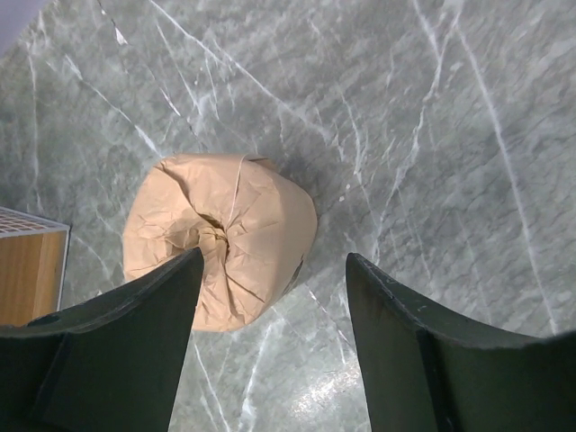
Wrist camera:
Prompt: How far away from the viewer does pixel (290, 33) sit?
A. 17.0 centimeters
B. 29.5 centimeters
C. 51.2 centimeters
D. 88.8 centimeters
Response: B. 29.5 centimeters

Prompt: Can you tell me whether pixel (454, 112) or pixel (138, 413) is closer to the camera?
A. pixel (454, 112)
B. pixel (138, 413)
Response: B. pixel (138, 413)

Prompt: Which of pixel (118, 52) or pixel (551, 183) is the shorter distance from the camera?
A. pixel (118, 52)
B. pixel (551, 183)
Response: B. pixel (551, 183)

Prompt: From the camera's point of view, which is nearer: pixel (42, 29) or pixel (485, 330)?
A. pixel (42, 29)
B. pixel (485, 330)
Response: B. pixel (485, 330)

Prompt: Quick check: how far is pixel (454, 112) from pixel (42, 29)?
A. 12.8 centimeters
B. 22.7 centimeters
C. 7.2 centimeters
D. 40.4 centimeters
Response: D. 40.4 centimeters

Prompt: I need the actual distance from pixel (485, 330) to pixel (290, 33), not the on-screen one.
A. 18.5 centimeters
B. 28.8 centimeters
Response: B. 28.8 centimeters

Prompt: Find the distance between pixel (118, 52) and pixel (551, 183).
A. 55.7 centimeters
B. 38.7 centimeters
Response: B. 38.7 centimeters

